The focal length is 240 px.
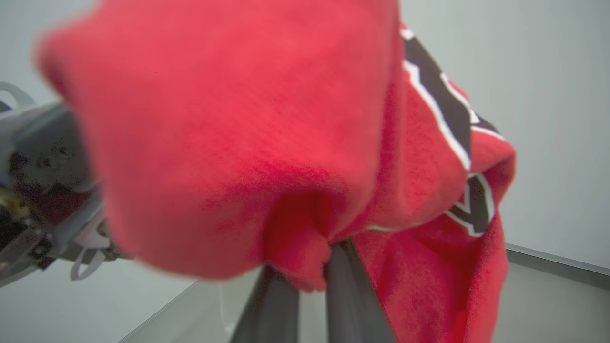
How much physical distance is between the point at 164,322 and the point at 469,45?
105.7 centimetres

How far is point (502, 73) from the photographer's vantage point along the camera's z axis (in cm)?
45.3

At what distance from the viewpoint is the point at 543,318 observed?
48.0cm

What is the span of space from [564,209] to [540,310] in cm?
23.5

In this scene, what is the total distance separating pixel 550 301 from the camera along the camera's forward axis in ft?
1.665

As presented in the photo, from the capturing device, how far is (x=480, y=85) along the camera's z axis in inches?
19.12

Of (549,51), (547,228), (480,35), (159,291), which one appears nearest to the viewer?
(549,51)

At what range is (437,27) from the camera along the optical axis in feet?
1.603

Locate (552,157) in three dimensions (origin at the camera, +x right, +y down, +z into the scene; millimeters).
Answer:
(508, -29, 456)

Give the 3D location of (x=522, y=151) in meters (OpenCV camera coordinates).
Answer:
(0.468, -0.044, 0.486)

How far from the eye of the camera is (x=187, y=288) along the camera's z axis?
747 millimetres

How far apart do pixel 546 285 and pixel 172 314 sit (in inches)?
40.10

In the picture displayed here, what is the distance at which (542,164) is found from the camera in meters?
0.472

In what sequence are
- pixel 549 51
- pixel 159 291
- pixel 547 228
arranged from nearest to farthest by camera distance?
pixel 549 51
pixel 547 228
pixel 159 291

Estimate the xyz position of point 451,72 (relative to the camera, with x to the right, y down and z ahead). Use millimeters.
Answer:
(326, -222, 508)

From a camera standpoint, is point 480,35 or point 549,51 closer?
point 549,51

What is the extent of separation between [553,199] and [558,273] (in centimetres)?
22.7

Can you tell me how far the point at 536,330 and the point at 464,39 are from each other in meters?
0.633

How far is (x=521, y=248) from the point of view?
0.568 metres

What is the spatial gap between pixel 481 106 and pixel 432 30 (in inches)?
7.83

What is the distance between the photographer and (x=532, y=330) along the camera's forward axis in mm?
469
